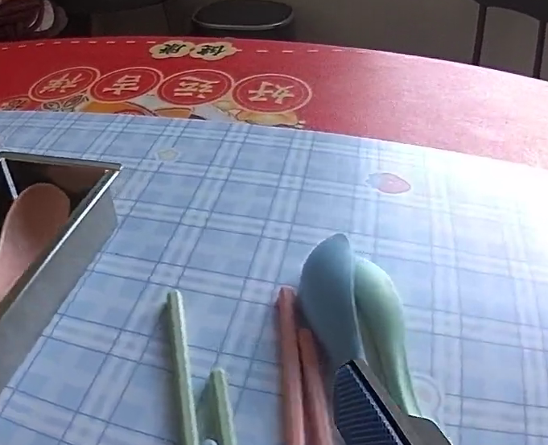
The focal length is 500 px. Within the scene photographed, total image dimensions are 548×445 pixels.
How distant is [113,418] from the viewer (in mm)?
197

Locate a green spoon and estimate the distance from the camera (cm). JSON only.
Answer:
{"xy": [385, 320], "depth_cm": 22.0}

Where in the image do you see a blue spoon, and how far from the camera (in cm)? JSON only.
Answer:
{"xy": [331, 292], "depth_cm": 22.9}

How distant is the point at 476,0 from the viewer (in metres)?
1.042

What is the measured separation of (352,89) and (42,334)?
348 millimetres

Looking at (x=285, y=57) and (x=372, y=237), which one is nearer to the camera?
(x=372, y=237)

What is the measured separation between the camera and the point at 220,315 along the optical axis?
247 mm

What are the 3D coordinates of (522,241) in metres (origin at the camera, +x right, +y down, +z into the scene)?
(0.165, 0.010, 0.297)

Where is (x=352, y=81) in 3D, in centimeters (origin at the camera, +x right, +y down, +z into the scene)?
(8.0, -13.6, 47.1)

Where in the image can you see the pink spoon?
[17, 257]

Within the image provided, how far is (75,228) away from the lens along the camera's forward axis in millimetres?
237

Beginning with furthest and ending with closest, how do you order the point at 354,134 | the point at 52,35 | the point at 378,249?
the point at 52,35, the point at 354,134, the point at 378,249

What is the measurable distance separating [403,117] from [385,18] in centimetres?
87.9

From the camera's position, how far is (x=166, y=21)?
118.7 cm

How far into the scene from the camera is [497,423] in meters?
0.201

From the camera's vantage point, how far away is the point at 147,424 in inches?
7.75

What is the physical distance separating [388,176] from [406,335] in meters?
0.138

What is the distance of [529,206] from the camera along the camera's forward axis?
0.325m

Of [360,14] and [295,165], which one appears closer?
[295,165]

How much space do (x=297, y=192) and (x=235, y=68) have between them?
218 mm
